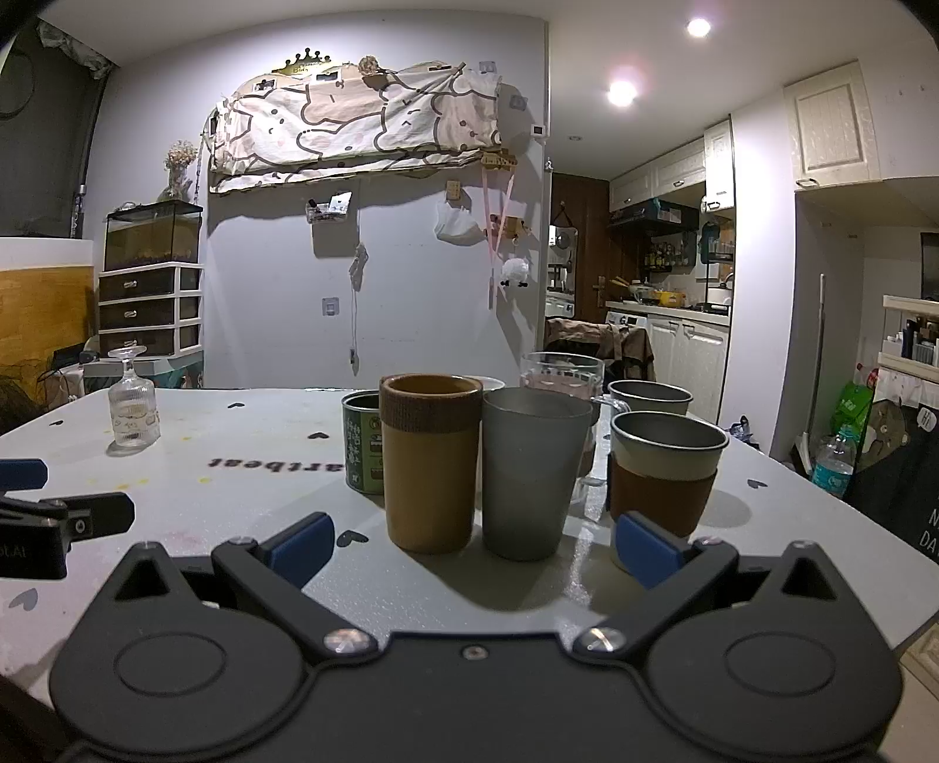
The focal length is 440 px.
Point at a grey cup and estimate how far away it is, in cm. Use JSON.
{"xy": [533, 430], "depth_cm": 26.2}
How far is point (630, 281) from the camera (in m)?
3.307
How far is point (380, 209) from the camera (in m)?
1.199
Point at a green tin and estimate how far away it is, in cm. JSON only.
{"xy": [357, 451], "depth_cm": 37.6}
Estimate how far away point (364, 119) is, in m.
1.087
